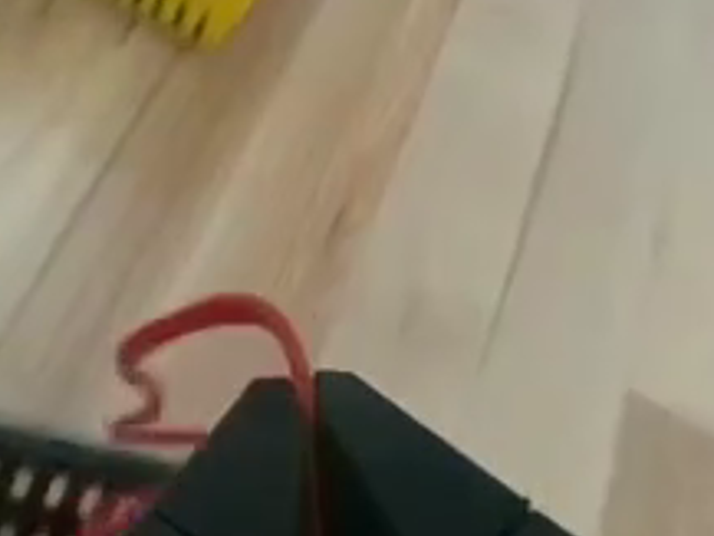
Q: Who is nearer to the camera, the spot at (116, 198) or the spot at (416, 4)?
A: The spot at (116, 198)
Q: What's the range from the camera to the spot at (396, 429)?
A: 9.2 centimetres
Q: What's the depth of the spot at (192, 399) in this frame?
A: 27.2 centimetres
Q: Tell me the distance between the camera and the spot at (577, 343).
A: 32.9 centimetres
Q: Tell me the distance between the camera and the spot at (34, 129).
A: 29.6 centimetres
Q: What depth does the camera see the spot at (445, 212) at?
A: 33.7 centimetres
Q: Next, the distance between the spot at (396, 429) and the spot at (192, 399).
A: 18.7 centimetres
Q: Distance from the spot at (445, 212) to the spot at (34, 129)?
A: 12.8 centimetres
